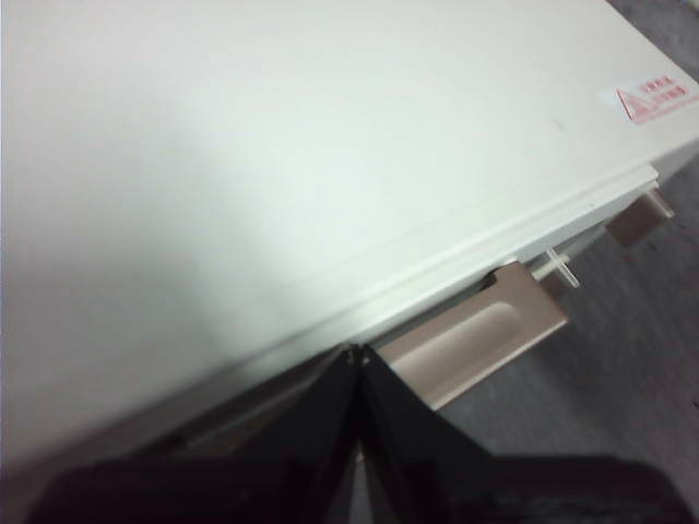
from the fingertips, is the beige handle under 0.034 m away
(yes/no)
No.
